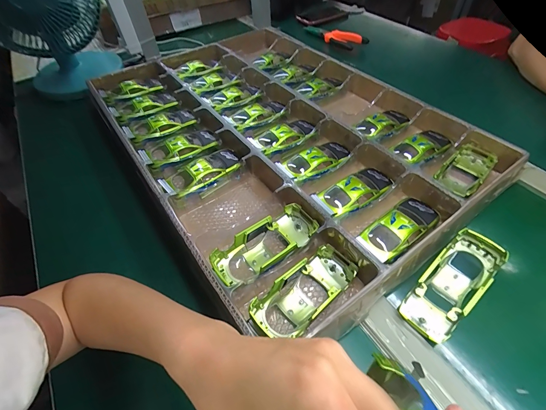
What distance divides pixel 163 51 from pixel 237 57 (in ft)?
0.81

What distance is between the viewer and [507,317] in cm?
31.7

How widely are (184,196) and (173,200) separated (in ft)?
0.06

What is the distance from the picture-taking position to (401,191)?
39.8 cm

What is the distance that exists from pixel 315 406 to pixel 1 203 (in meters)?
1.26

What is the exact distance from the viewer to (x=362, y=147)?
437mm

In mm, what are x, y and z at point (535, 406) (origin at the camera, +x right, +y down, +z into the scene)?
(241, 185, 266)

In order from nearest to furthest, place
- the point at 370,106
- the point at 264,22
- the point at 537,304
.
the point at 537,304
the point at 370,106
the point at 264,22

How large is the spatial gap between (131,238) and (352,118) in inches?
33.12

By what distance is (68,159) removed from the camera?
0.82 m

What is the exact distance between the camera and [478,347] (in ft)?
0.98

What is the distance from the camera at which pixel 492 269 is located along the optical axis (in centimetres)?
32.5

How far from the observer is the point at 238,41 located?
2.380ft

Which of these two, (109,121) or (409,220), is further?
(109,121)

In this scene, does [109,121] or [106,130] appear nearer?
[109,121]

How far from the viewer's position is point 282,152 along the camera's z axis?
466mm

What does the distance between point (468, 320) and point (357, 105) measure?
0.44 meters

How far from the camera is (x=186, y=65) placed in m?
0.63

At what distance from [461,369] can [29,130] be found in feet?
3.33

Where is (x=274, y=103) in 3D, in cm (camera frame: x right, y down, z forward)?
(0.3, -19.7, 56.2)

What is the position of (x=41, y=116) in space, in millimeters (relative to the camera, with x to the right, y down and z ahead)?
(-567, -217, 707)

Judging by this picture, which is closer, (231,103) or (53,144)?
(231,103)

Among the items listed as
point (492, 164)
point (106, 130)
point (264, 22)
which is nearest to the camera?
point (492, 164)
